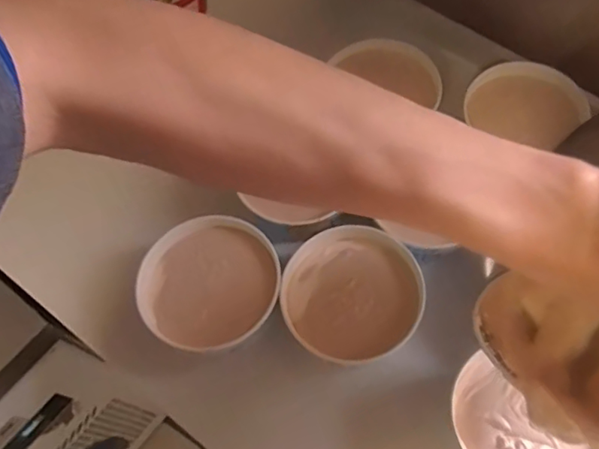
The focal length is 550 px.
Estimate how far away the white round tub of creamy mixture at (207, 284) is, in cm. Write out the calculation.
Opposite edges: (134, 285), (280, 285)
Actual span ≈ 17.2 cm
Apparent span = 280 − 134 = 146 px
Distance from the camera = focal length × actual span ÷ apparent span = 550 × 17.2 ÷ 146 = 64.8 cm
